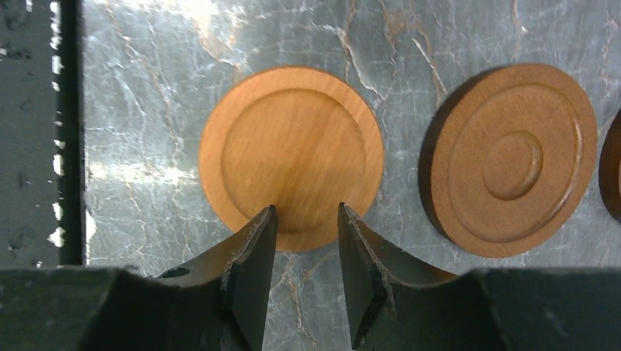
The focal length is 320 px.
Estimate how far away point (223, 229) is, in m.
0.157
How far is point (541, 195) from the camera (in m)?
0.185
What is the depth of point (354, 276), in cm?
9.4
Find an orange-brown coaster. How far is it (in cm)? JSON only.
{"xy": [291, 150], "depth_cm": 14.7}
